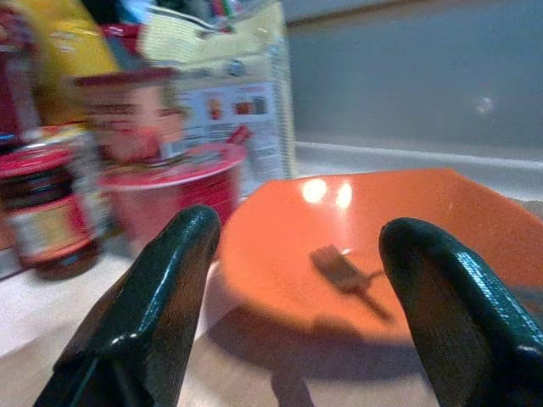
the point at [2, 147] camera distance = 284 mm
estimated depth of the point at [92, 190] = 322 mm
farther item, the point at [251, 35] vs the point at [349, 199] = The point at [251, 35]
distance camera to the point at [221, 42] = 373 mm
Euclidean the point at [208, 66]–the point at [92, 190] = 168 mm
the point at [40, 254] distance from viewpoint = 279 mm
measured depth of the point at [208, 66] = 355 mm
